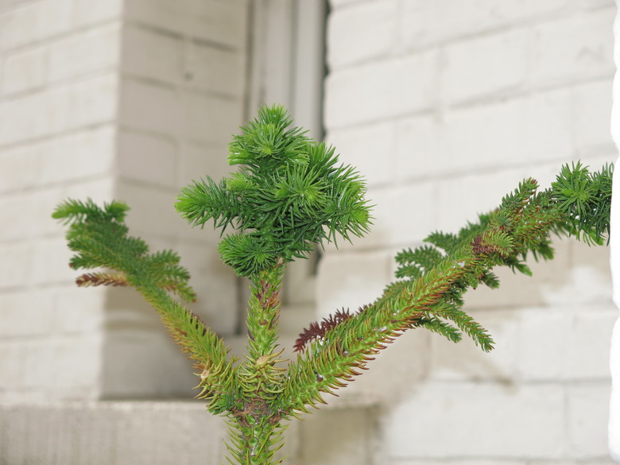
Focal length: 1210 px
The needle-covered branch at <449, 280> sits 0.87 m from the camera.
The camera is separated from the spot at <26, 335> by 1.91 m.
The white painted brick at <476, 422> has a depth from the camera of 1.42 m.
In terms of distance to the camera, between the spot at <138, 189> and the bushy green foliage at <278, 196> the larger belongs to the spot at <138, 189>.
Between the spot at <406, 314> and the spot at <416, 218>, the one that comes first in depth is the spot at <406, 314>.
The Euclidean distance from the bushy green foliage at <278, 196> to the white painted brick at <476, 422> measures 0.67 m.
